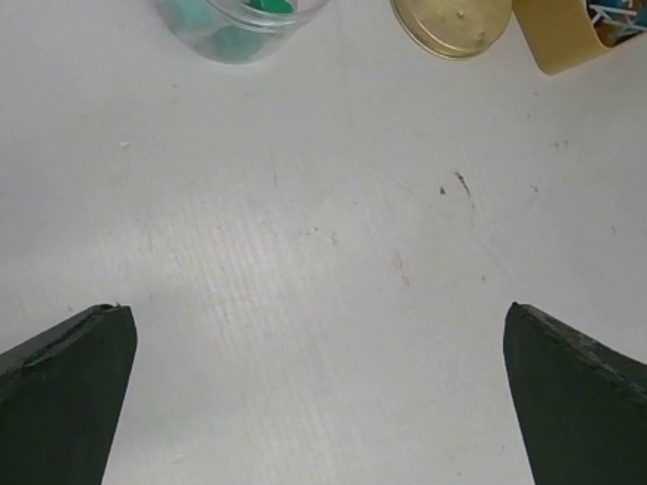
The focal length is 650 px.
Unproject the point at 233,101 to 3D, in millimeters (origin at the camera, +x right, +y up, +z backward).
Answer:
(-47, 74, -339)

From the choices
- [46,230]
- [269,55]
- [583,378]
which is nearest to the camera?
[583,378]

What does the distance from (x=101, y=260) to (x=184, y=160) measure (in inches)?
2.53

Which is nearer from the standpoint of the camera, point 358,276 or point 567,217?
point 358,276

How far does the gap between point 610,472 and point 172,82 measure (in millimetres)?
286

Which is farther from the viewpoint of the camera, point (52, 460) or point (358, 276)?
point (358, 276)

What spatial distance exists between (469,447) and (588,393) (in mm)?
305

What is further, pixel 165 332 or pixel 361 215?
pixel 361 215

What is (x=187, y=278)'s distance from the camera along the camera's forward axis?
325 millimetres

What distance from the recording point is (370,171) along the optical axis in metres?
0.369

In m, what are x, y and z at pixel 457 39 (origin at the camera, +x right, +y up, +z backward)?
(0.081, 0.122, -0.387)

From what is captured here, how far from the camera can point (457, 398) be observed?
38.4 cm

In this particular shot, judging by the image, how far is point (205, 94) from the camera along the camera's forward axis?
334mm

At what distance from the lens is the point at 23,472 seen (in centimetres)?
9.6

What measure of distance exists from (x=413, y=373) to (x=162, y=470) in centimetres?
14.8

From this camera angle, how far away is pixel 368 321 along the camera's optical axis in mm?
364

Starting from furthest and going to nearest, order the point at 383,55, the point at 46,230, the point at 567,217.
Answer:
the point at 567,217 → the point at 383,55 → the point at 46,230

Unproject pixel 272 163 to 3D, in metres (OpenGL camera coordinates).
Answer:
(-0.028, 0.042, -0.346)

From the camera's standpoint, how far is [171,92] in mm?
327

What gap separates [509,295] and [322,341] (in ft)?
0.425

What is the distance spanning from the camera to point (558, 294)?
1.374 feet

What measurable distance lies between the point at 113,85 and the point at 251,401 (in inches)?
6.83

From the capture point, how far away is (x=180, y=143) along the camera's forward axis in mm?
327
